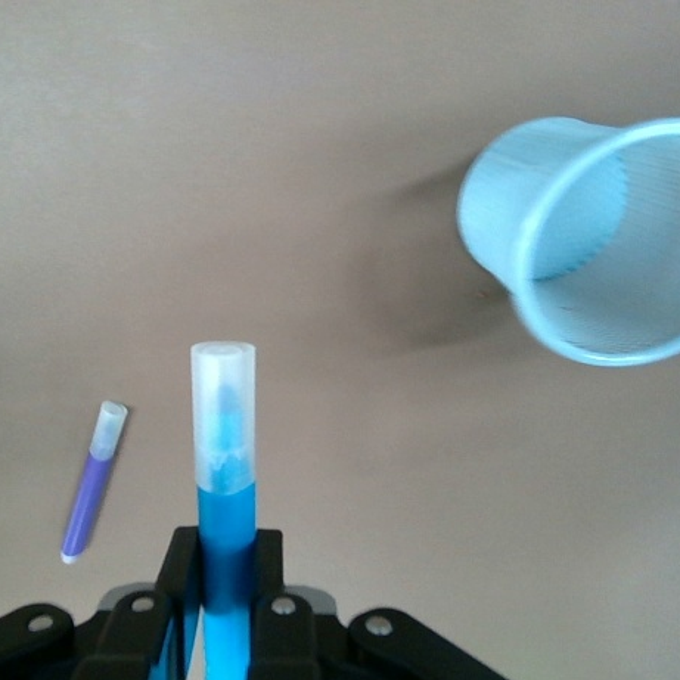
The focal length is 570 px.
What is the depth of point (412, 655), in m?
0.100
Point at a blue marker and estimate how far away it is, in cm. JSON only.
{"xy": [224, 365], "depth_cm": 13.3}
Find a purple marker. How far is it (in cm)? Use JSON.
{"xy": [112, 413], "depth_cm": 34.8}
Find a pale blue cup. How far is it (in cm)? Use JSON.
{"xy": [605, 224], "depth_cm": 28.8}
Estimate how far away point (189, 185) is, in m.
0.297
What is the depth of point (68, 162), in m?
0.295
